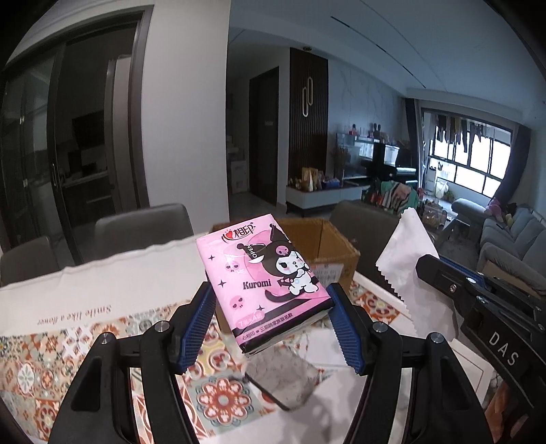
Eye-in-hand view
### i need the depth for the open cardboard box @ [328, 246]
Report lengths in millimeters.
415

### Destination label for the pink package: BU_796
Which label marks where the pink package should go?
The pink package should go to the place labelled BU_796.

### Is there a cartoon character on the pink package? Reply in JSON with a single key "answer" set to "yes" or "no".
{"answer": "yes"}

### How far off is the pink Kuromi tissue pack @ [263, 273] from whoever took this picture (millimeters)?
103

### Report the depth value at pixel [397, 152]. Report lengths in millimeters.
3394

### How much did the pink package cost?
Can't tell from the photo.

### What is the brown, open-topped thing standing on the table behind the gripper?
It is a cardboard box.

